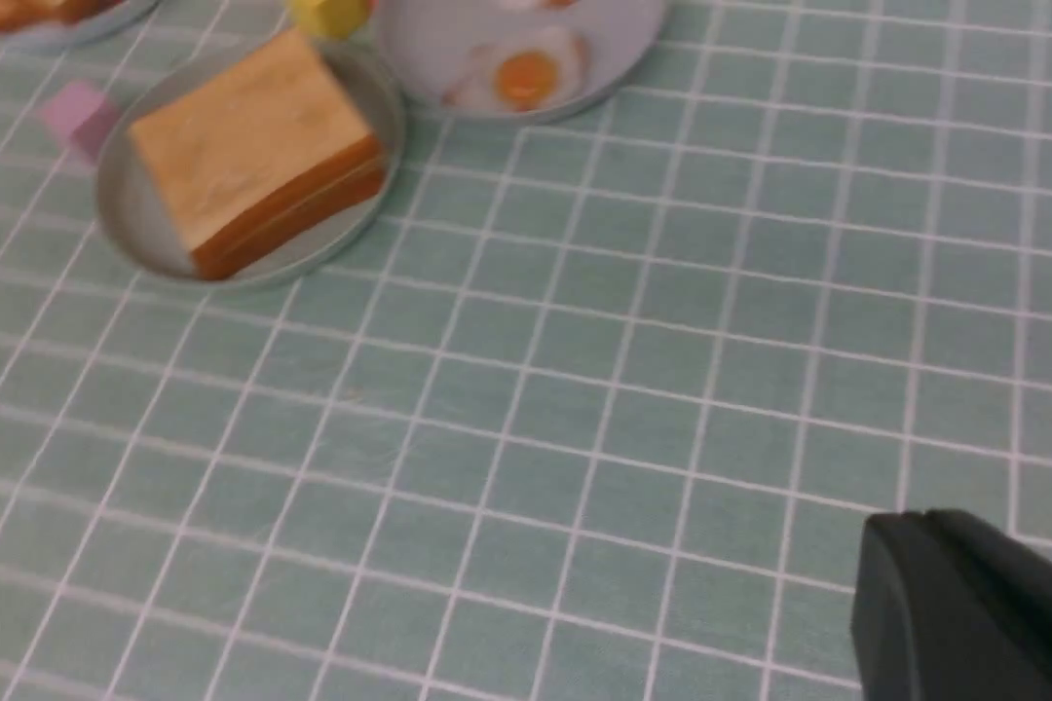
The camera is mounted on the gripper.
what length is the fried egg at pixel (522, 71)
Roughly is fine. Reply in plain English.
The length of the fried egg at pixel (522, 71) is about 9 centimetres.

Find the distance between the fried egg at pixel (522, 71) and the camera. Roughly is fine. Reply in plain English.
In camera coordinates, the fried egg at pixel (522, 71) has a depth of 55 centimetres.

